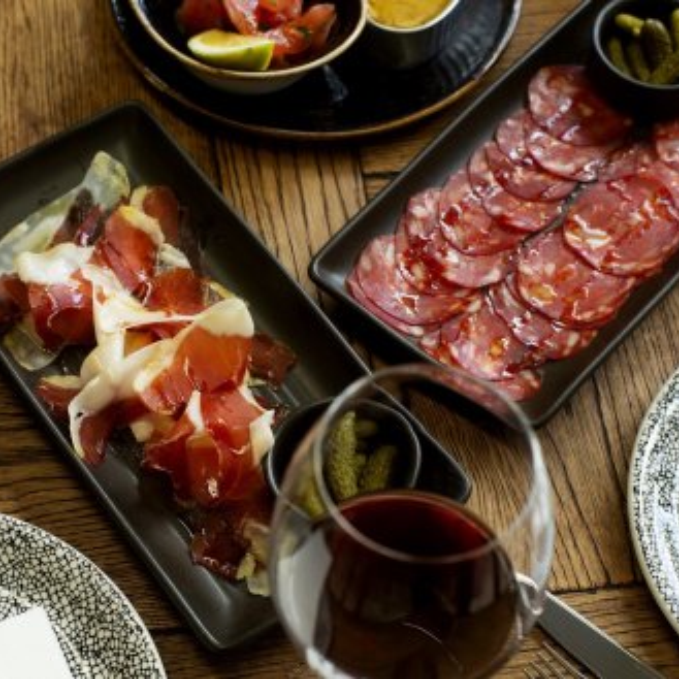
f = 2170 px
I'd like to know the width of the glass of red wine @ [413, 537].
10.3 cm
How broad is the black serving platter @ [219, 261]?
14.0 cm
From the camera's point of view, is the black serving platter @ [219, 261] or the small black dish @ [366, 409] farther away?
The black serving platter
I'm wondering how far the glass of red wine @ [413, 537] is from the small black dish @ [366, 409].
5.6 cm
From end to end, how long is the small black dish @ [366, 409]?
6.1 cm
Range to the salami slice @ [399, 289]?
105.4 cm
